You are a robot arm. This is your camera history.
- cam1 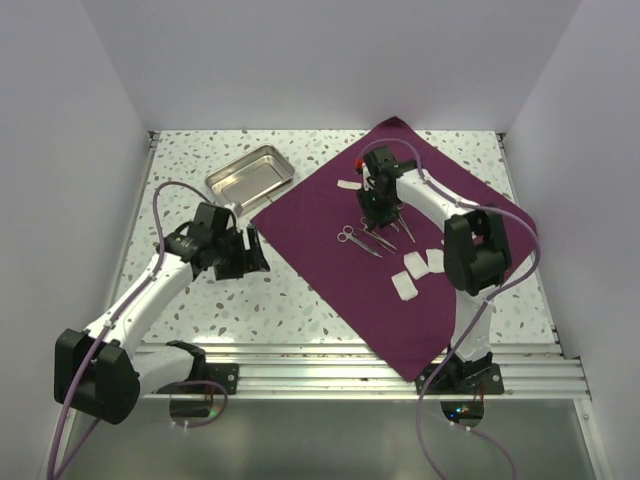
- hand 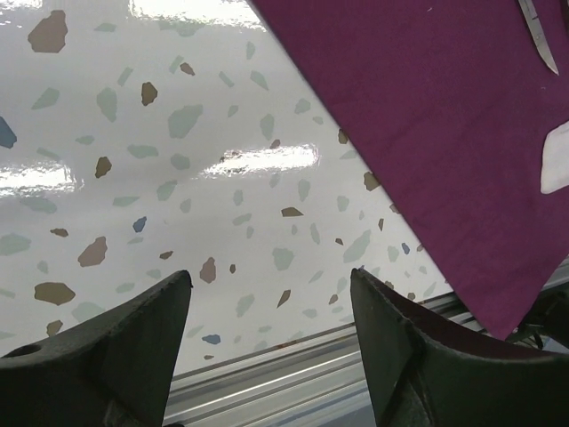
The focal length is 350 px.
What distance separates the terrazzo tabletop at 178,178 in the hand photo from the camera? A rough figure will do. approximately 21cm
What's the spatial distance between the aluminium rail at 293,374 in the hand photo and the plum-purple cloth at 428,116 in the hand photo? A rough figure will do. approximately 26cm
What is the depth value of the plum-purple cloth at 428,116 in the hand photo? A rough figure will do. approximately 28cm
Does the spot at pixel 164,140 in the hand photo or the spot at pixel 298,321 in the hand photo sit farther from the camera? the spot at pixel 298,321 in the hand photo
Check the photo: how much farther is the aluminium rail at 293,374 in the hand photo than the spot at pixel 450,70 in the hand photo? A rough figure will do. approximately 6cm
